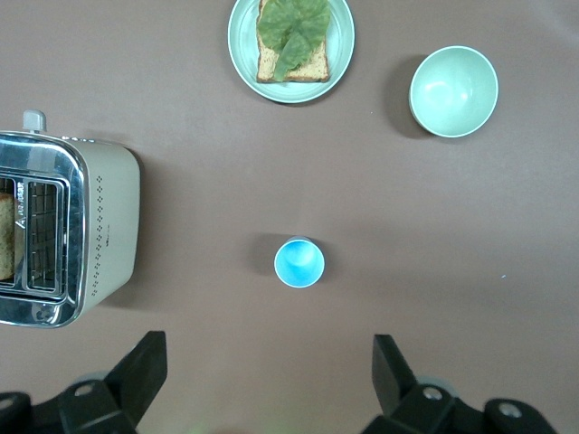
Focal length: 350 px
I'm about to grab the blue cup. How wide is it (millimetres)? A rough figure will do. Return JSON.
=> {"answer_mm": 82}
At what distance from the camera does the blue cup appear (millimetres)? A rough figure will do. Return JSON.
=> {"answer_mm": 624}
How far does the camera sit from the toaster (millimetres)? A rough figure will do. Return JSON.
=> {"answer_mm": 441}
